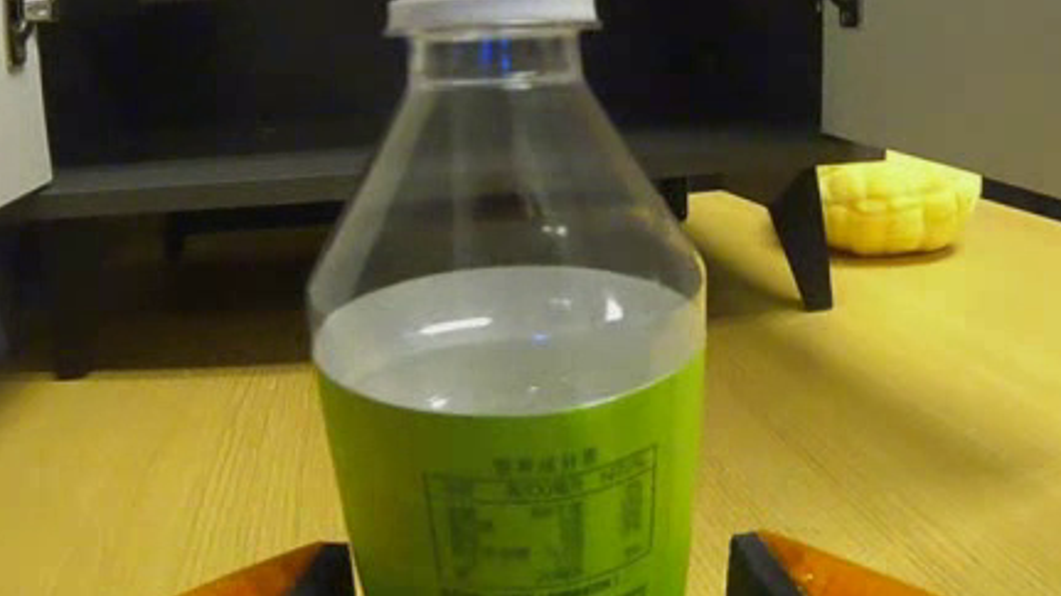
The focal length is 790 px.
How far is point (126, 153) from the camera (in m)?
0.462
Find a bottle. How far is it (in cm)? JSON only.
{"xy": [508, 444], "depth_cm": 10.0}
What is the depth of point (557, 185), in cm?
11.1
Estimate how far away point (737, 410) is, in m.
0.357
